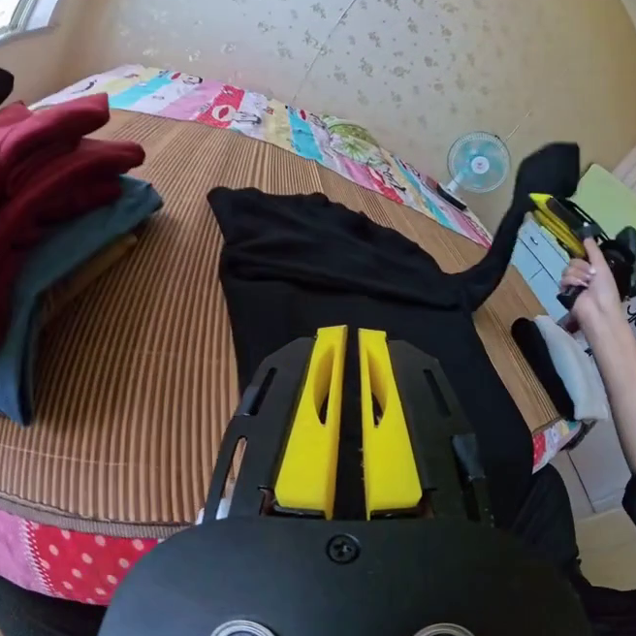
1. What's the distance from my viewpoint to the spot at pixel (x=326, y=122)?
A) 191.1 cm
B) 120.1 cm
B
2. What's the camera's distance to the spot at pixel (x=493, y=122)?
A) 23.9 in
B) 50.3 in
B
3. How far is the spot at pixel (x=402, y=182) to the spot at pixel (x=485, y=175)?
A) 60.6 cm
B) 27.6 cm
A
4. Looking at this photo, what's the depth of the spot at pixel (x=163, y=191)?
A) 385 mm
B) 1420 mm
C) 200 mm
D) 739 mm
A
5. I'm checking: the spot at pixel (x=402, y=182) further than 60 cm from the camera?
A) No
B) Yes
B
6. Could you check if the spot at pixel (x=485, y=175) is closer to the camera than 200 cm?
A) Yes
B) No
A
